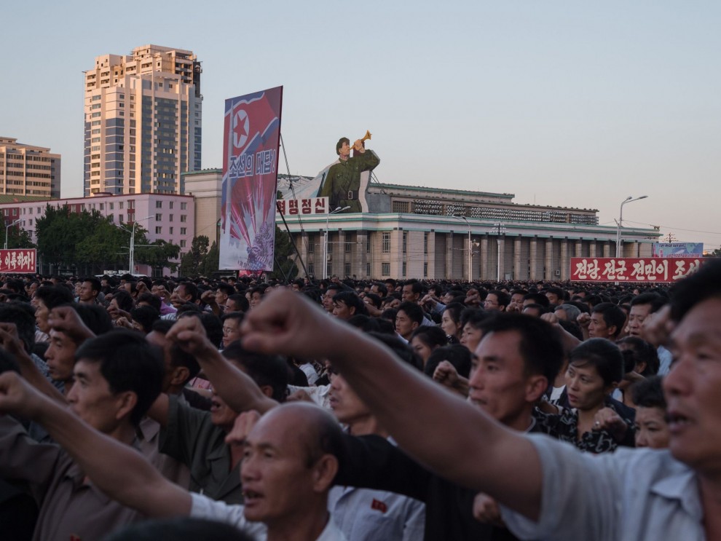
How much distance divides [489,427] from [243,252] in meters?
17.7

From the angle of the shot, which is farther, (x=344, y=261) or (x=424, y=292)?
(x=344, y=261)

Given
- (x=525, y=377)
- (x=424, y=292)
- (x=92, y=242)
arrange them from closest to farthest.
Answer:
1. (x=525, y=377)
2. (x=424, y=292)
3. (x=92, y=242)

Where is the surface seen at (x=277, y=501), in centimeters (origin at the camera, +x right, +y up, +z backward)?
(-24, -67, -258)

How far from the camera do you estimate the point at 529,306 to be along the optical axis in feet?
27.3

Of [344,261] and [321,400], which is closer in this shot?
[321,400]

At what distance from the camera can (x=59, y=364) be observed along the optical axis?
4613 millimetres

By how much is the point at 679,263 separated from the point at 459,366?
59.2 feet

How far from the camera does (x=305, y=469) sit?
104 inches

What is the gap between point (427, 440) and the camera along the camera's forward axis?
5.45 ft

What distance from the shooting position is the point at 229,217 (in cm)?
1995

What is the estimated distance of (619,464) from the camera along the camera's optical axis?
1827 mm

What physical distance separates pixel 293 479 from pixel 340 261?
76.0 m

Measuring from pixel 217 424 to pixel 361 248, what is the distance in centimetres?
7325

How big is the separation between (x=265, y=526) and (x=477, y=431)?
1343mm

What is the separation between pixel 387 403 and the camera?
1.66 m

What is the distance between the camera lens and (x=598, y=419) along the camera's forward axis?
12.4 ft

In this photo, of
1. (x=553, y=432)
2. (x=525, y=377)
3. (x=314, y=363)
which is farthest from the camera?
(x=314, y=363)

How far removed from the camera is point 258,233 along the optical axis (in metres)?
18.8

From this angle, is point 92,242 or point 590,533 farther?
point 92,242

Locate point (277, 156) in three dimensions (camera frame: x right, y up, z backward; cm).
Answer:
(-172, 236, -1822)

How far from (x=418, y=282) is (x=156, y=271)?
6715 cm

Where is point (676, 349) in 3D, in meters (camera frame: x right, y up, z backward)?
(0.64, -0.16, -1.78)
